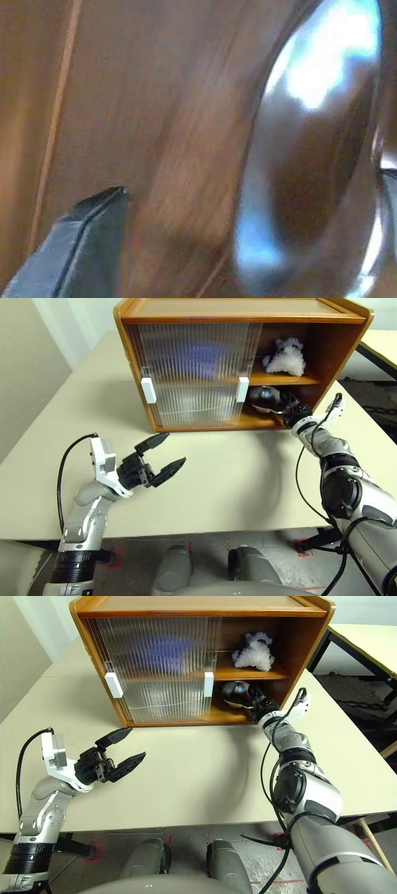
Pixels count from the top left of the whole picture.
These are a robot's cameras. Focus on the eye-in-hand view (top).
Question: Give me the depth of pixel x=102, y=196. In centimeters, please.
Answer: 10.7

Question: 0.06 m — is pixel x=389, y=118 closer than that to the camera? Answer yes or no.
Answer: No.

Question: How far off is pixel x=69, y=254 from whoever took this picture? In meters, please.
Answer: 0.080

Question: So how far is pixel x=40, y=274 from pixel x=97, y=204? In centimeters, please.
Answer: 2.5

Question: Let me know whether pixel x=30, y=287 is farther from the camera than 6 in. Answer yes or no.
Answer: No.

